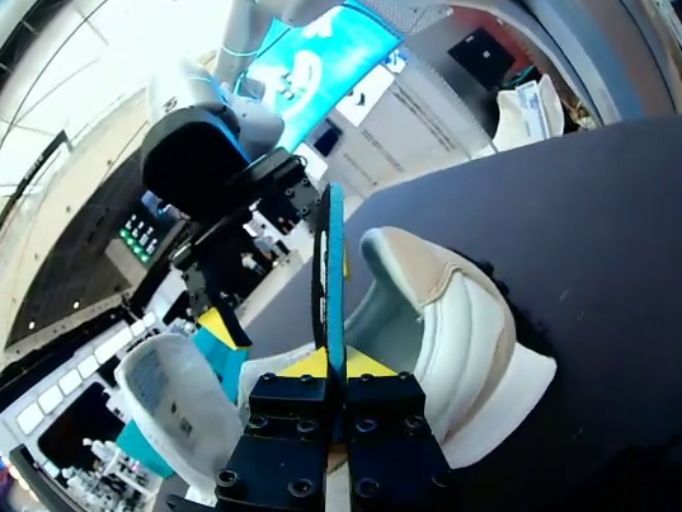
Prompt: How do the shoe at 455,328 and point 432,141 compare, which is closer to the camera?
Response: shoe at 455,328

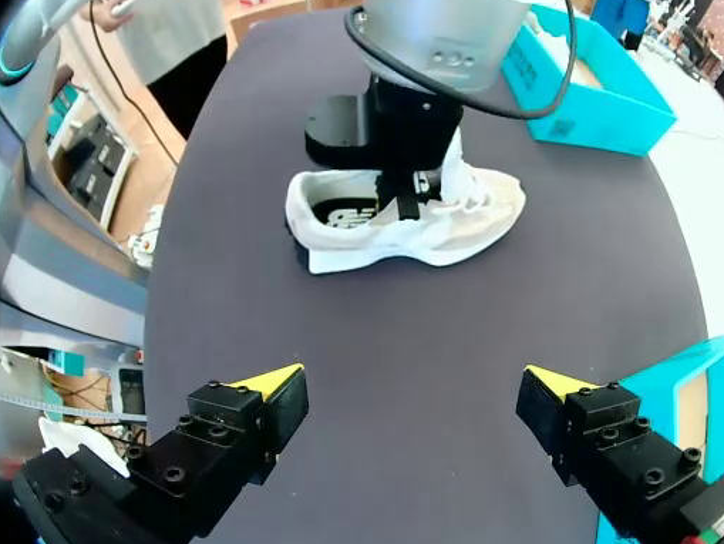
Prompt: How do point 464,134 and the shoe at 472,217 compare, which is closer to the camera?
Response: shoe at 472,217

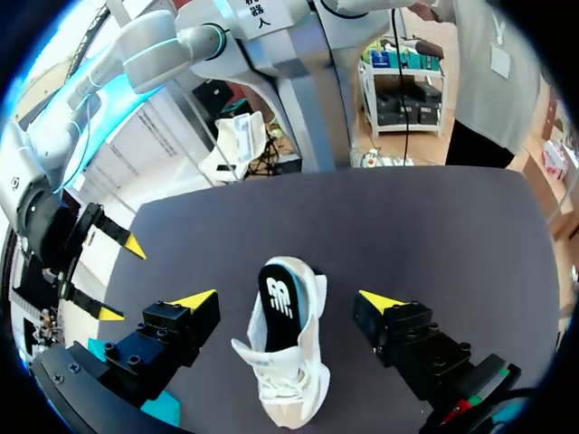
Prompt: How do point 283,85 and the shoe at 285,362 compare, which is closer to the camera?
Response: shoe at 285,362

